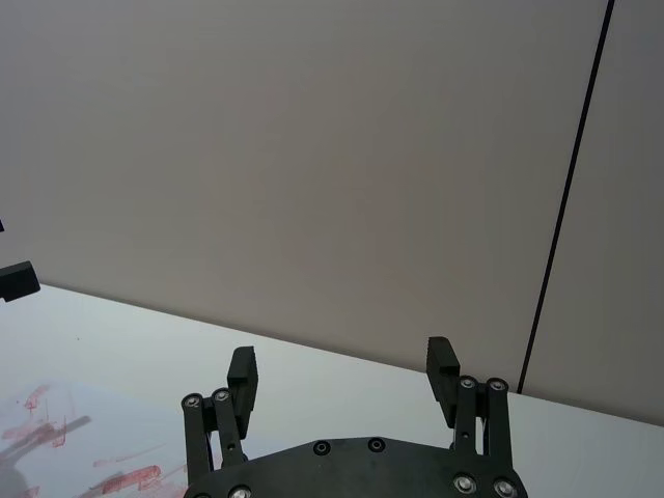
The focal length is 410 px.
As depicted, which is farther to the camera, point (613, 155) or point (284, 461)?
point (613, 155)

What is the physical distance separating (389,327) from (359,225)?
0.399 ft

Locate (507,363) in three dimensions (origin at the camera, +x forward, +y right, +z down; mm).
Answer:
(443, 190, 125)

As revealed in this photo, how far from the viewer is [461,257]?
42.1 cm

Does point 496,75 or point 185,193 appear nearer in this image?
point 496,75

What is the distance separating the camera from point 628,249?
0.378 meters

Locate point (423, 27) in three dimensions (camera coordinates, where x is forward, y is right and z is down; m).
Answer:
(0.350, 0.078, -0.192)

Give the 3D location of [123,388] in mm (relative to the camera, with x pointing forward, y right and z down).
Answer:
(414, -215, 143)

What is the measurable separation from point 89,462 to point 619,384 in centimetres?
50.6

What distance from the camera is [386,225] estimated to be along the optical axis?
430 millimetres

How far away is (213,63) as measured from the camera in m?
0.427

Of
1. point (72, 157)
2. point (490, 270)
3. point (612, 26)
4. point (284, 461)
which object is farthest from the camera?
point (72, 157)

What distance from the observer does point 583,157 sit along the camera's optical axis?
1.168ft

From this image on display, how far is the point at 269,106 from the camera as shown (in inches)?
16.89

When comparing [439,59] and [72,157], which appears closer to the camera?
[439,59]

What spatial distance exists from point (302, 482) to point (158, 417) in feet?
1.144

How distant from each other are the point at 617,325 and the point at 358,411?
0.891 ft

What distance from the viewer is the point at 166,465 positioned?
335mm

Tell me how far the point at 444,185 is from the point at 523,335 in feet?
0.598

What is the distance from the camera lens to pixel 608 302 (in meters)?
0.398

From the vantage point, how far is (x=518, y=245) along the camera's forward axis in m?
0.404

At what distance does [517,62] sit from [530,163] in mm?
89

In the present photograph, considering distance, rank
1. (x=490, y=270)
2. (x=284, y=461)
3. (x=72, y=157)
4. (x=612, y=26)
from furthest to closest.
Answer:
(x=72, y=157), (x=490, y=270), (x=612, y=26), (x=284, y=461)
